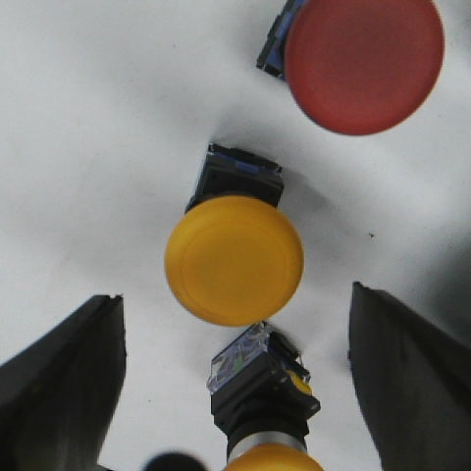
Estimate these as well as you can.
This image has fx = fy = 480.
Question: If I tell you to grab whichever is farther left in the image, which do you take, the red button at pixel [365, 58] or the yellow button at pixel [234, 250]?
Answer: The yellow button

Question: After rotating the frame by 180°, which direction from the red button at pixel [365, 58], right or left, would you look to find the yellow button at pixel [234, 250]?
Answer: Right

